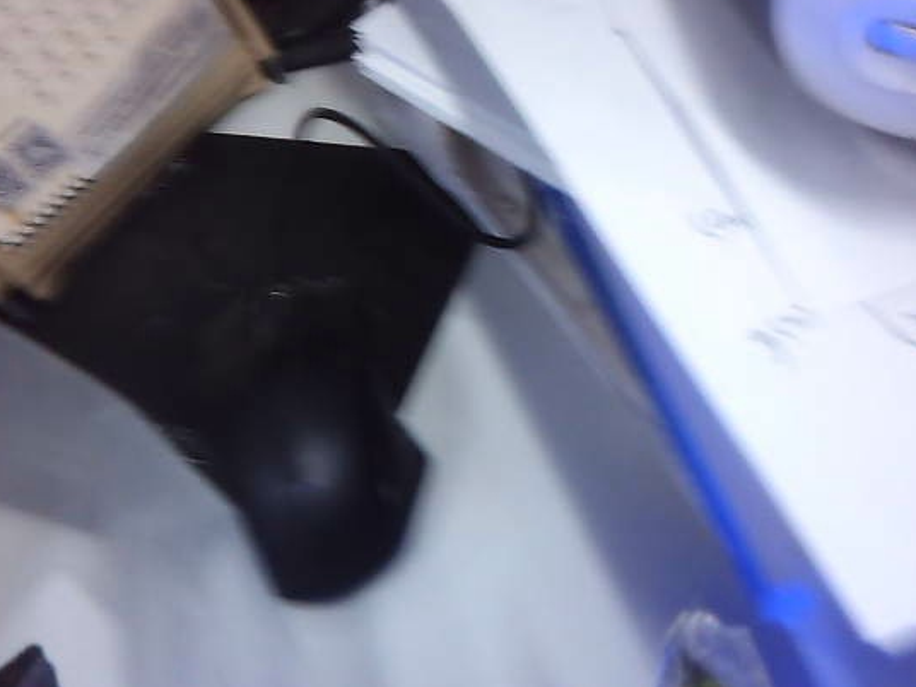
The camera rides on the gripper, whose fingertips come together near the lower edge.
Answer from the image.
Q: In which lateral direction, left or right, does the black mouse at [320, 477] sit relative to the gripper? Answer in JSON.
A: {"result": "left"}
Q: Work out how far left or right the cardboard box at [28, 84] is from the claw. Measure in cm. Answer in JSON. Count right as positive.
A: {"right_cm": -16.4}
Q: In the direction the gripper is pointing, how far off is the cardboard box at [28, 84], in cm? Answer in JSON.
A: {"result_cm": 27.1}
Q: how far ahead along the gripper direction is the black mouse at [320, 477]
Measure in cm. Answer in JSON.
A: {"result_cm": 10.4}
